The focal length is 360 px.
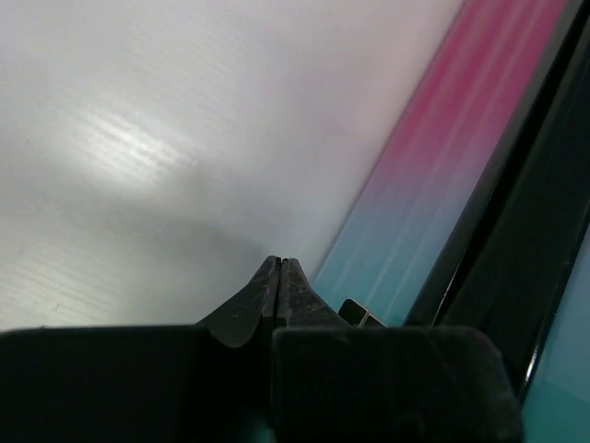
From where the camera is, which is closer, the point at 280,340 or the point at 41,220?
the point at 280,340

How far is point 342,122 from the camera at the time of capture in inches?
8.27

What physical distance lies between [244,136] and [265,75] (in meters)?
0.035

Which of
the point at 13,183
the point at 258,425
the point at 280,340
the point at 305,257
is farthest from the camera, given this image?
the point at 305,257

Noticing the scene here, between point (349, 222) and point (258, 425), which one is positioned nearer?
point (258, 425)

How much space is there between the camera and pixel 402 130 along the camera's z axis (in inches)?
8.37

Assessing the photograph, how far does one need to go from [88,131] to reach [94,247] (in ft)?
0.184

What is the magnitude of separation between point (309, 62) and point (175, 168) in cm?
9.5

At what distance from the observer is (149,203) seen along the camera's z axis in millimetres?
182

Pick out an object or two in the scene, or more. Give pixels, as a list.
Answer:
- shell (432, 185)

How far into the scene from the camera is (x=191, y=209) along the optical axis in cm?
18.8

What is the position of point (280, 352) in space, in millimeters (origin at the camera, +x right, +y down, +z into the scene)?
(-2, 11, 33)

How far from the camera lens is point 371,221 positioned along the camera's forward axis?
0.638ft

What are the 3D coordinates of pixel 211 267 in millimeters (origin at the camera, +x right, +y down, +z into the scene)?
(-46, 21, 192)

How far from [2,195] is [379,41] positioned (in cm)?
21.3

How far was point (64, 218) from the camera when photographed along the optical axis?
0.170 meters

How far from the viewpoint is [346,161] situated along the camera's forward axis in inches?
8.37

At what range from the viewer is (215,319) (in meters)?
0.085
